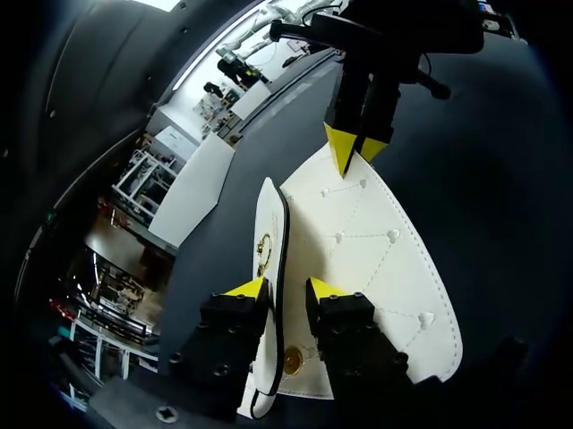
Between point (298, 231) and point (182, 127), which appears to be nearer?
point (298, 231)

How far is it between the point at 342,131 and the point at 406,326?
12.4cm

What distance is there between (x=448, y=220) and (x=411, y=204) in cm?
3.9

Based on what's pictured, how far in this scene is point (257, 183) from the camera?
0.40 meters

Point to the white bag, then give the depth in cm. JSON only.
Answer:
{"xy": [358, 259], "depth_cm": 9.8}

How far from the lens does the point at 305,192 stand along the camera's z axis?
166mm

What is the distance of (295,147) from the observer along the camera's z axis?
14.54 inches

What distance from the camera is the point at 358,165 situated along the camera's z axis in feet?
0.42

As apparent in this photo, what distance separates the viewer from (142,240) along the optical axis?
2.49 m

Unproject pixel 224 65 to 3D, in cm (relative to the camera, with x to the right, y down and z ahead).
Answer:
(-131.5, -313.4, 296.5)

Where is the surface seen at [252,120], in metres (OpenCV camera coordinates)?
(-0.218, -0.610, 1.128)

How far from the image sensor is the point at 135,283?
2.93 m

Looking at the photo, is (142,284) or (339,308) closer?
(339,308)

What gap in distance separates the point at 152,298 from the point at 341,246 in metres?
4.56

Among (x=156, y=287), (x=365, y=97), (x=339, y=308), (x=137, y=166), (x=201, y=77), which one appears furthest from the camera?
(x=201, y=77)

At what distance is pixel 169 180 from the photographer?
3619mm

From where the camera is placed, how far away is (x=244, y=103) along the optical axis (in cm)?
132.3

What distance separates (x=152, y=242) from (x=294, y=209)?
3408 millimetres
